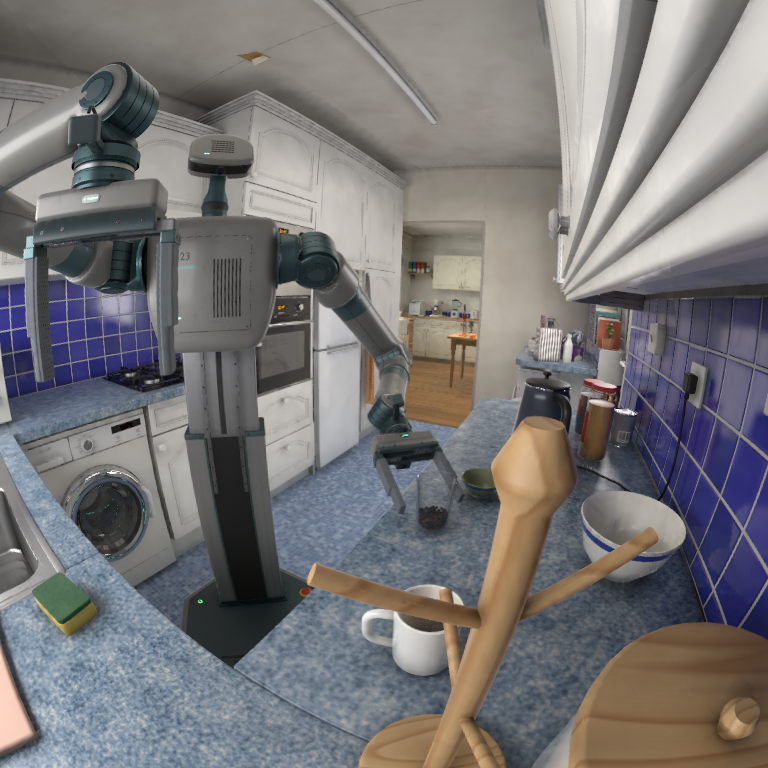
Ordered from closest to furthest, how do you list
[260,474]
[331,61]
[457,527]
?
[457,527] < [260,474] < [331,61]

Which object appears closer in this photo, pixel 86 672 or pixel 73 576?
pixel 86 672

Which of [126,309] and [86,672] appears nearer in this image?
[86,672]

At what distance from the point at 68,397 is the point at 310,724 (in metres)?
1.68

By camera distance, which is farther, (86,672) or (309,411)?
(309,411)

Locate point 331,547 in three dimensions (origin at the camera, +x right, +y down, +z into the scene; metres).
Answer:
(-0.284, 0.884, 1.886)

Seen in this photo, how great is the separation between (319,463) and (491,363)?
1816 mm

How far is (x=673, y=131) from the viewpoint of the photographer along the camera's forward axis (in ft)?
0.22

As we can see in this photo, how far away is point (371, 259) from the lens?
3027 mm

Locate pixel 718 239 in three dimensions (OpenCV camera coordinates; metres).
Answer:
(0.083, -0.036, 0.062)

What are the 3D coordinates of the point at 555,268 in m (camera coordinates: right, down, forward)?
(1.513, -1.019, 2.970)

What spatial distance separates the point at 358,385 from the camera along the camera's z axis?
120.78 inches

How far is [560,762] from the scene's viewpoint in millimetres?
144

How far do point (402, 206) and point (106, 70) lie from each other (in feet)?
11.77

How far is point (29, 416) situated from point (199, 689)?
1386mm

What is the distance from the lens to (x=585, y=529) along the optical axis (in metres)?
0.49

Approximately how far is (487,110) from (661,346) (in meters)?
2.02

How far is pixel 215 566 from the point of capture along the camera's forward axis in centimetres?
106.4

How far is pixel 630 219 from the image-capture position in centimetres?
13.6

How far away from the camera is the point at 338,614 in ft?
1.43

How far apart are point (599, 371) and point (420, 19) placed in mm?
2235

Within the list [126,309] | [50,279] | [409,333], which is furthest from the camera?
[409,333]

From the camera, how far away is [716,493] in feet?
1.42
